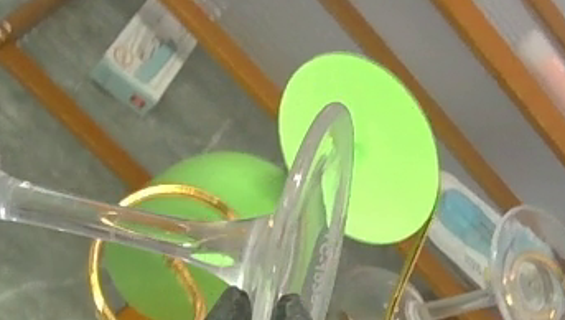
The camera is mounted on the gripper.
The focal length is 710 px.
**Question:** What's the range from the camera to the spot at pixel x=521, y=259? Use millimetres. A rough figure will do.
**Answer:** Its depth is about 298 millimeters.

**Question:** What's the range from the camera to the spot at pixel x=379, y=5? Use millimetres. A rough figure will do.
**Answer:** Its depth is about 623 millimeters.

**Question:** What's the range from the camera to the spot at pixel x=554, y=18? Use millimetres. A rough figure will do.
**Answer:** Its depth is about 500 millimeters.

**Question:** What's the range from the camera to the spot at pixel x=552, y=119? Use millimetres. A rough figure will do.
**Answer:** Its depth is about 454 millimeters.

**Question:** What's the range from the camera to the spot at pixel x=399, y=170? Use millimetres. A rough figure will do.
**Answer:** Its depth is about 272 millimeters.

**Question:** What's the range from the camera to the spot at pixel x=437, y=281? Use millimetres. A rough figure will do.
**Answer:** Its depth is about 540 millimeters.

